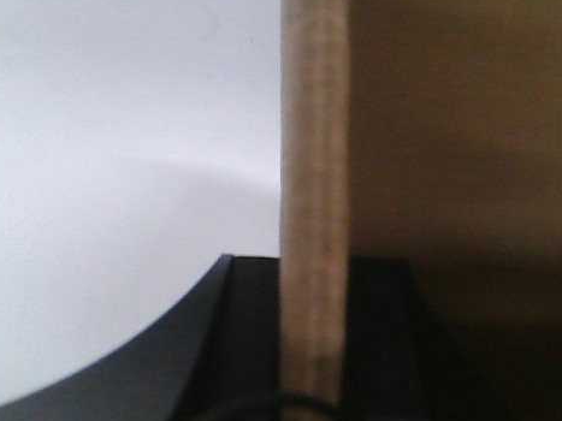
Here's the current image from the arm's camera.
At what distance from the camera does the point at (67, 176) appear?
The camera is 0.355 m from the point at (67, 176).
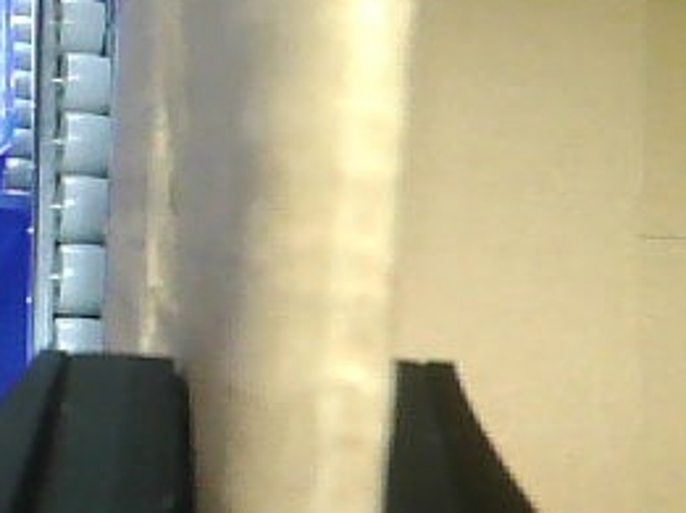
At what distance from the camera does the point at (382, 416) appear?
The camera is 0.084 m from the point at (382, 416).
